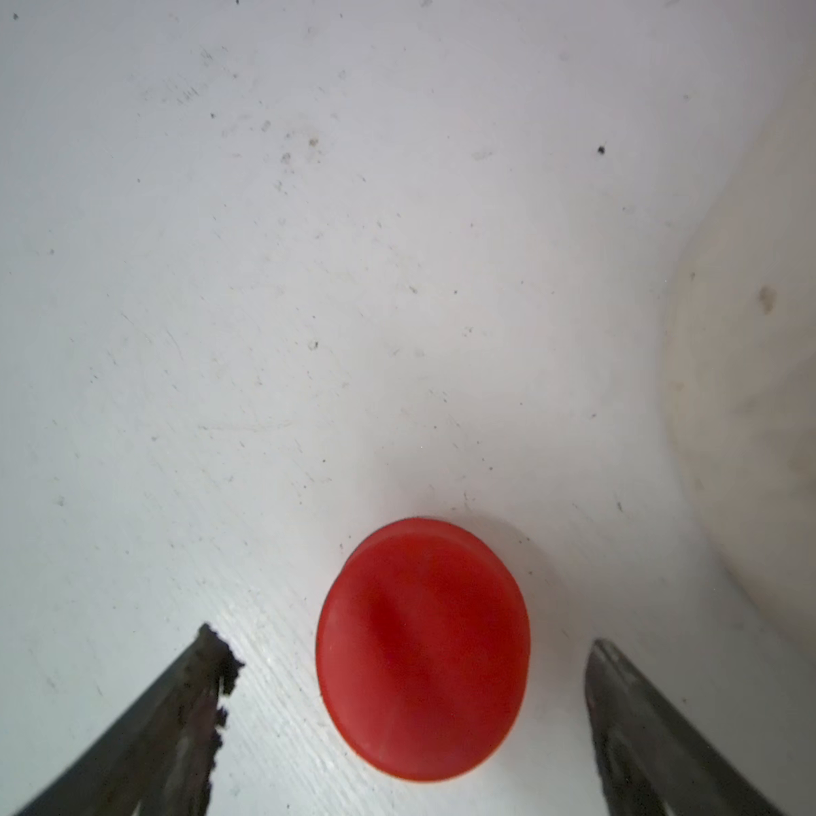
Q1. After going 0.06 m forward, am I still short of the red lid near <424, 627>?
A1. No

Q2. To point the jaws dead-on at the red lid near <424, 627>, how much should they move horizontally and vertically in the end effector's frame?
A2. 0.007 m right, then 0.027 m down

